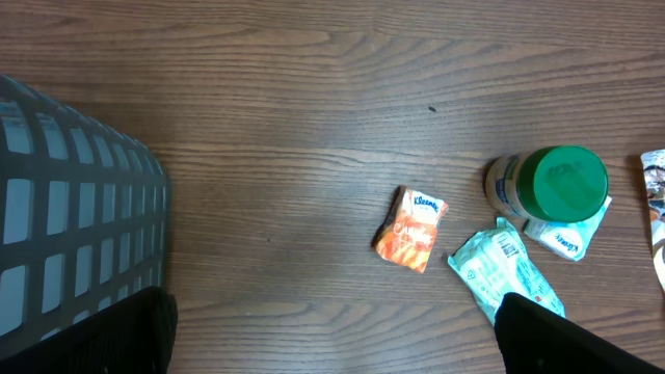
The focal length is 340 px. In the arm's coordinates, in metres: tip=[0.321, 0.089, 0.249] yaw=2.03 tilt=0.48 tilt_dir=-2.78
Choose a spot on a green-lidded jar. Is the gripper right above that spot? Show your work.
Green-lidded jar: at (546, 183)
Where the gripper would land: (320, 224)
Gap right in the image ≈ 0.185 m
Gap up in the image ≈ 0.042 m
Image right, in the arm's axes = (cos(yaw), sin(yaw)) = (cos(2.03), sin(2.03)) = (-0.443, 0.896)
Image up, in the arm's axes = (-sin(yaw), cos(yaw)) = (-0.896, -0.443)
Move = gap right × image right + gap up × image up = 0.185 × (-0.443, 0.896) + 0.042 × (-0.896, -0.443) = (-0.120, 0.147) m
New position = tip + move = (0.321, 0.089) + (-0.120, 0.147) = (0.201, 0.236) m
Distance to move = √((-0.120)² + 0.147²) = 0.190 m
Lined up (within 0.02 m)? 0.190 ≥ 0.02, so no
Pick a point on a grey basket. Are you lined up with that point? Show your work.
Grey basket: at (86, 185)
Where the gripper would land: (320, 224)
Gap right in the image ≈ -0.136 m
Gap up in the image ≈ 0.036 m
Image right, in the arm's axes = (cos(yaw), sin(yaw)) = (cos(2.03), sin(2.03)) = (-0.443, 0.896)
Image up, in the arm's axes = (-sin(yaw), cos(yaw)) = (-0.896, -0.443)
Move = gap right × image right + gap up × image up = -0.136 × (-0.443, 0.896) + 0.036 × (-0.896, -0.443) = (0.028, -0.138) m
New position = tip + move = (0.321, 0.089) + (0.028, -0.138) = (0.349, -0.049) m
Distance to move = √(0.028² + (-0.138)²) = 0.141 m
Lined up (within 0.02 m)? 0.141 ≥ 0.02, so no
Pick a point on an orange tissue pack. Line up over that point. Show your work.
Orange tissue pack: at (409, 229)
Where the gripper would land: (320, 224)
Gap right in the image ≈ 0.086 m
Gap up in the image ≈ -0.001 m
Image right, in the arm's axes = (cos(yaw), sin(yaw)) = (cos(2.03), sin(2.03)) = (-0.443, 0.896)
Image up, in the arm's axes = (-sin(yaw), cos(yaw)) = (-0.896, -0.443)
Move = gap right × image right + gap up × image up = 0.086 × (-0.443, 0.896) + (-0.001) × (-0.896, -0.443) = (-0.037, 0.077) m
New position = tip + move = (0.321, 0.089) + (-0.037, 0.077) = (0.284, 0.166) m
Distance to move = √((-0.037)² + 0.077²) = 0.085 m
Lined up to begin with (within 0.02 m)? 0.085 ≥ 0.02, so no
